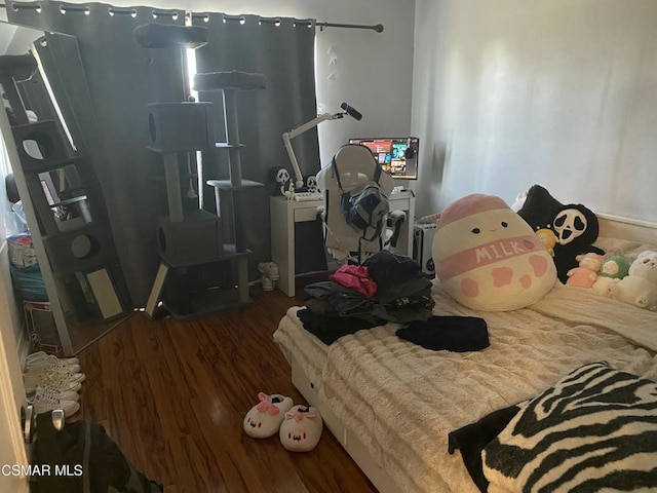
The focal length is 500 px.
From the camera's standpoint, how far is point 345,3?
3.70 m

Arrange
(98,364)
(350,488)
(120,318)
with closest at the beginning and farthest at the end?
1. (350,488)
2. (98,364)
3. (120,318)

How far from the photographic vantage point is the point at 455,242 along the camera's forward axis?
7.40 ft

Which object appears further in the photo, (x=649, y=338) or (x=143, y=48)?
(x=143, y=48)

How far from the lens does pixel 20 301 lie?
269cm

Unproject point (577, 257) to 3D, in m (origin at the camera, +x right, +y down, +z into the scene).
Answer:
(1.24, 0.05, 2.46)

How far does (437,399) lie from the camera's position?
1481 millimetres

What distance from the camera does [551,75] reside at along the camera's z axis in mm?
2834

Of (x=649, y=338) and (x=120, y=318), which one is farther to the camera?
(x=120, y=318)

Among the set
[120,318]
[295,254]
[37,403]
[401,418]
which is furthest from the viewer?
[295,254]

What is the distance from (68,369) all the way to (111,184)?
3.94 ft

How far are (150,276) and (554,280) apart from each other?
2468mm

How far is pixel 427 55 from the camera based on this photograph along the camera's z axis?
390 centimetres

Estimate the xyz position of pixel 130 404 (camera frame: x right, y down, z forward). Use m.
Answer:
(-0.89, 0.71, 2.24)

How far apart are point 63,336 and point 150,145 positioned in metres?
1.26

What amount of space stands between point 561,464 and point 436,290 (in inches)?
51.6

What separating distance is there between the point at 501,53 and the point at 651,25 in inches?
37.9

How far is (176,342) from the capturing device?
283 cm

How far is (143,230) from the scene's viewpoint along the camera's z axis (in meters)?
3.25

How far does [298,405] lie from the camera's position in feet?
7.20

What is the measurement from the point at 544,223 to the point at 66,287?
260 cm

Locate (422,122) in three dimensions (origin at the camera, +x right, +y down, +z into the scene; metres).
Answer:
(0.77, -1.01, 4.04)

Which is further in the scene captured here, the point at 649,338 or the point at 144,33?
the point at 144,33
